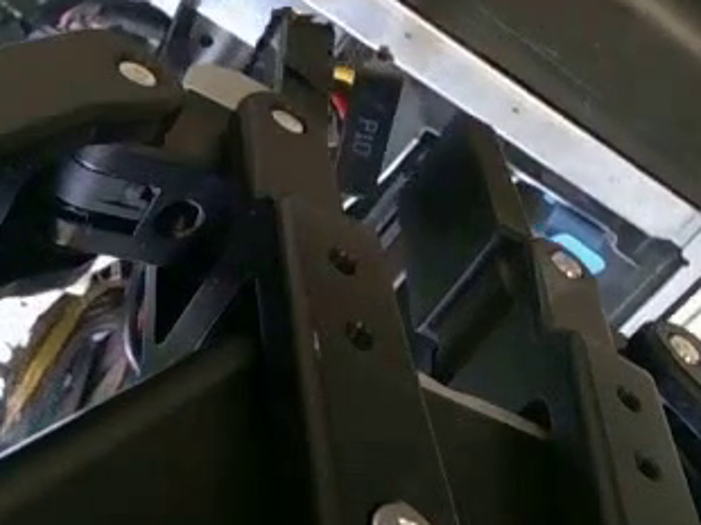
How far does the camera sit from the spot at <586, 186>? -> 193 mm
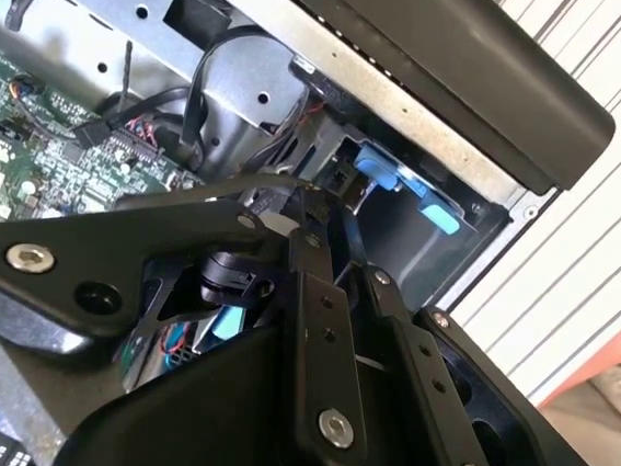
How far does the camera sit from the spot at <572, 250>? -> 363 mm
